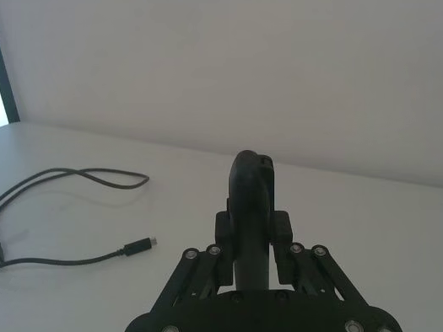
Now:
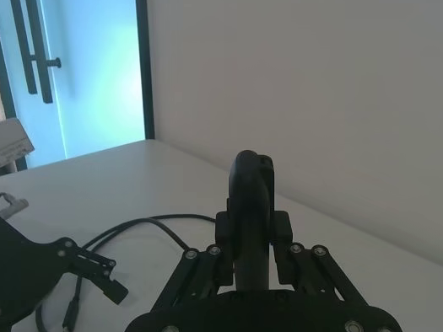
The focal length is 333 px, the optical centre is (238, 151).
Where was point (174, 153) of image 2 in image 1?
[48, 130]
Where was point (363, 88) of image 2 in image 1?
[204, 45]
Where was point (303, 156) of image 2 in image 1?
[169, 108]
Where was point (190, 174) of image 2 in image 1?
[71, 144]
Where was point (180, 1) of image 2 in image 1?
out of view
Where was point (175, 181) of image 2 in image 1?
[57, 151]
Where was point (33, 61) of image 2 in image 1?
out of view
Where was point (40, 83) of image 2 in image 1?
out of view
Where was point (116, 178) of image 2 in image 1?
out of view
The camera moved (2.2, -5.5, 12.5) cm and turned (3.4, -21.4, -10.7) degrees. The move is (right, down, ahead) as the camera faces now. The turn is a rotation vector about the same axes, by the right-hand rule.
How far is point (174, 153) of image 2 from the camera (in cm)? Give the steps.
Same point in image 1: (48, 130)
Lens distortion: small
With the camera's turn undone = (48, 130) rotated by (-3.4, 21.4, 10.7) degrees = (194, 131)
Parallax in y = 131 - 153 = -22 px
Pixels from centre = 131 - 151 = -20 px
Depth = (focal length * move down - pixels from centre * move ahead) / parallax = (333 * (-5.5) - (-20) * 12.5) / (-22) = (-1831.5 - (-250)) / (-22) = -1581.5 / (-22) = 71.9 cm
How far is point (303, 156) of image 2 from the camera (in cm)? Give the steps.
Same point in image 1: (169, 108)
Lens distortion: small
With the camera's turn undone = (169, 108) rotated by (-3.4, 21.4, 10.7) degrees = (302, 128)
Parallax in y = 128 - 156 = -28 px
Pixels from centre = 128 - 151 = -23 px
Depth = (focal length * move down - pixels from centre * move ahead) / parallax = (333 * (-5.5) - (-23) * 12.5) / (-28) = (-1831.5 - (-287.5)) / (-28) = -1544 / (-28) = 55.1 cm
